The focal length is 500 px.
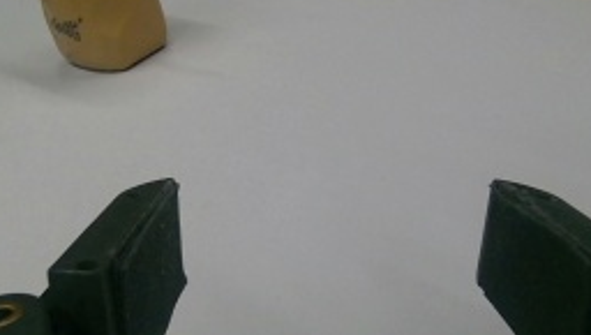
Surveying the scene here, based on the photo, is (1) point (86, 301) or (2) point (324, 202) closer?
(1) point (86, 301)

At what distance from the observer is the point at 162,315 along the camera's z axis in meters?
0.090

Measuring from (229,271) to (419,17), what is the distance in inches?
9.86

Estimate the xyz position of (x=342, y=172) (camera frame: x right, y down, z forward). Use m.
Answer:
(0.022, 0.002, 0.232)

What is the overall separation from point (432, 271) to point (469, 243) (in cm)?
2.0

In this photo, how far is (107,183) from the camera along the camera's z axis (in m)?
0.247

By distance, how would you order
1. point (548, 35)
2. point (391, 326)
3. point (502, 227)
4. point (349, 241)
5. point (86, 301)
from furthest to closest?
point (548, 35) > point (349, 241) > point (391, 326) > point (502, 227) > point (86, 301)

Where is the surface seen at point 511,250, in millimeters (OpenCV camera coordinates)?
(39, 15, 89)

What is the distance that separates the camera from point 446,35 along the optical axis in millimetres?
333

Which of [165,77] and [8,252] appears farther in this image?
[165,77]

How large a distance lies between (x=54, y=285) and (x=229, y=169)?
0.175 meters

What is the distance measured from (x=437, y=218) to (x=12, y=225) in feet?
0.627

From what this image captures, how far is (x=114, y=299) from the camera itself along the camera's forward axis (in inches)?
2.81

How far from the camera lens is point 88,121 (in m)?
0.302

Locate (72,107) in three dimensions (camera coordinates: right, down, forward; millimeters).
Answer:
(-141, -38, 319)

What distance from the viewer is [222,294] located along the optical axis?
0.596 feet

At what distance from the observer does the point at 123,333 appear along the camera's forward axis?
72 mm

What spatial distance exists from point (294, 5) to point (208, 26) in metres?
0.071

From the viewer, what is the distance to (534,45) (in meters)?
0.307

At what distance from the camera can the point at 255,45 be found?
360mm

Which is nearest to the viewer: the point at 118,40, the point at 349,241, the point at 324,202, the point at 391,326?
the point at 391,326

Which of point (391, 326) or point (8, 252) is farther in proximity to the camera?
point (8, 252)

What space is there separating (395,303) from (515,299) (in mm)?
85
